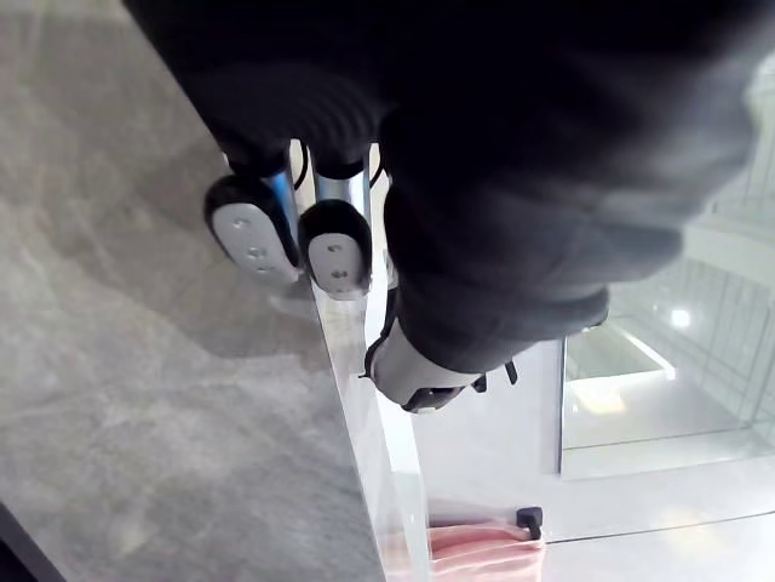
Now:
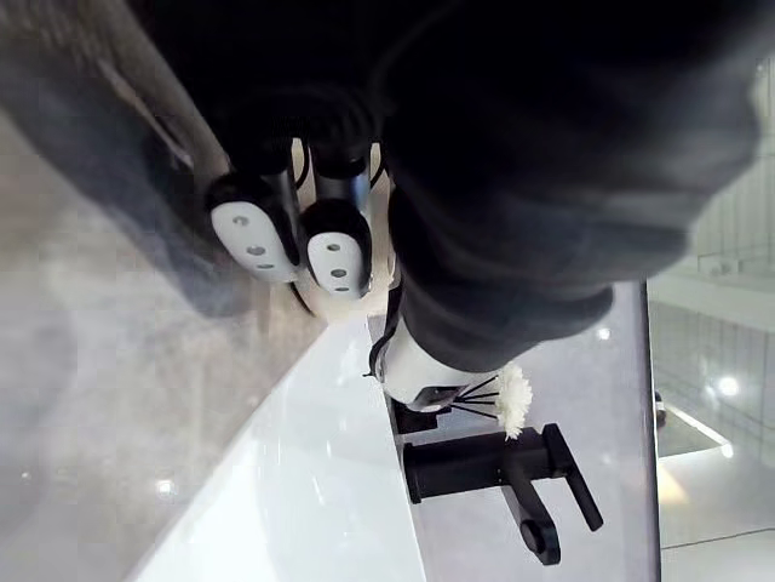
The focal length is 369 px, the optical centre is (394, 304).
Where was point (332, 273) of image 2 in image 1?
on the gripper
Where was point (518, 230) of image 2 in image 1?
on the gripper
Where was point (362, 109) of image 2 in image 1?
on the gripper
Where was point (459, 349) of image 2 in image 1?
on the gripper
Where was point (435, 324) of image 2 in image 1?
on the gripper
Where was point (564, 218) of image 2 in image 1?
on the gripper
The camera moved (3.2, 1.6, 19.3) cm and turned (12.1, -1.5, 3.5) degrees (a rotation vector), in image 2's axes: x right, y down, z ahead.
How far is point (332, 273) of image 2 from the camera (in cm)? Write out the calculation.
Match in image 1: it moves with the camera, so can't triangulate
Depth ≈ 11.7 cm
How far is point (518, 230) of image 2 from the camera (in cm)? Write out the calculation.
Match in image 1: it moves with the camera, so can't triangulate
Depth ≈ 6.4 cm
